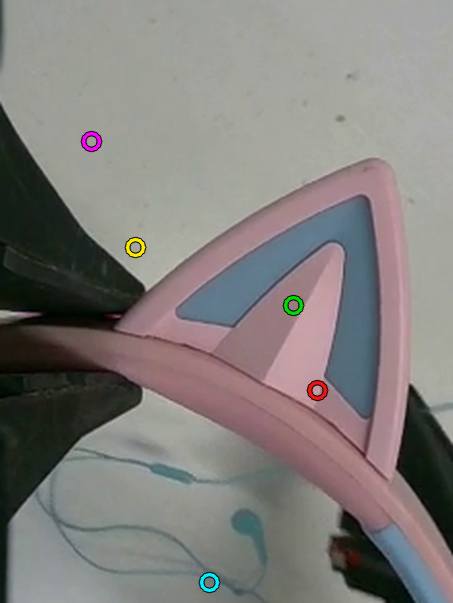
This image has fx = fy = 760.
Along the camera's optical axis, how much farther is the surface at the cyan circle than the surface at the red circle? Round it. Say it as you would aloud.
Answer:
thirty-five centimetres
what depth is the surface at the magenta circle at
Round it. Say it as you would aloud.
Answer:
forty-six centimetres
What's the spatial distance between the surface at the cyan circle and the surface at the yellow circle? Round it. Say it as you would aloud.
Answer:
twenty-two centimetres
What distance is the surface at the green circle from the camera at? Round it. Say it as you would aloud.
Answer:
thirteen centimetres
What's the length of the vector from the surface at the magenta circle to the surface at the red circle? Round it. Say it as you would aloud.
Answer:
thirty-five centimetres
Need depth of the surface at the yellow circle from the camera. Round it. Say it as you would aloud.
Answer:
forty-six centimetres
